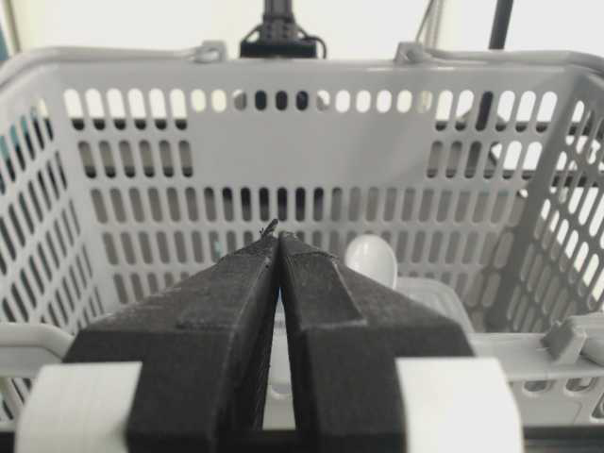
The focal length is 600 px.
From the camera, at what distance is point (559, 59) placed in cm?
39.1

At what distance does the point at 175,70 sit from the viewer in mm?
380

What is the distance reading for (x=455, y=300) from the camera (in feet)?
1.579

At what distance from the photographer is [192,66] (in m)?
0.378

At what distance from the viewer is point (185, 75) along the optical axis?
382 mm

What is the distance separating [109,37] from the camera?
1000mm

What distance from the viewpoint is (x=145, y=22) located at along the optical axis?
38.92 inches

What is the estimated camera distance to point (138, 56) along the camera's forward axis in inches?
14.76

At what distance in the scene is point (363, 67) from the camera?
38.2cm
